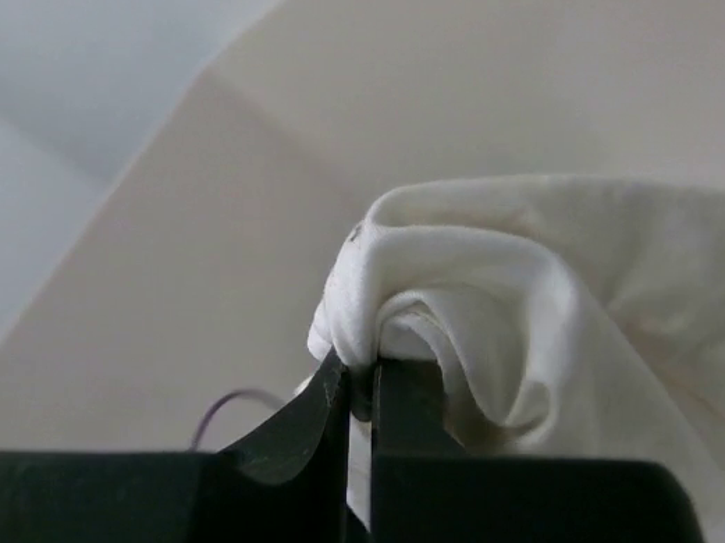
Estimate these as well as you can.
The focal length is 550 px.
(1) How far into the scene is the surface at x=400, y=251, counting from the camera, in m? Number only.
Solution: 0.131
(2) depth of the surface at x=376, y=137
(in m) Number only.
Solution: 0.771
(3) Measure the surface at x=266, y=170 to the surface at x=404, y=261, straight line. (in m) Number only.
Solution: 0.820
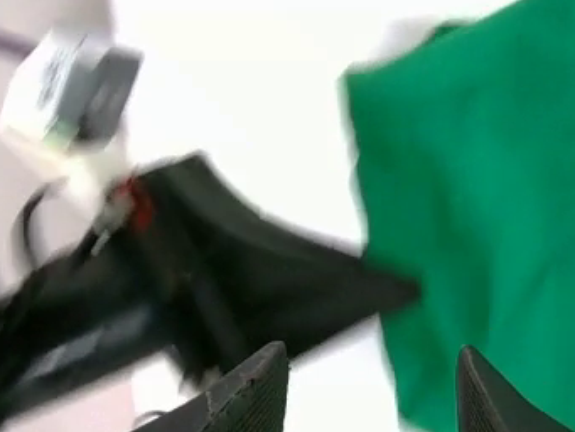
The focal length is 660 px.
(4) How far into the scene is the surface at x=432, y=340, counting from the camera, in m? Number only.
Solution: 0.323
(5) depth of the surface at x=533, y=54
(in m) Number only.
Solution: 0.250
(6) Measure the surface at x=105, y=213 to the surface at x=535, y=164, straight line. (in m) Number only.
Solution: 0.173
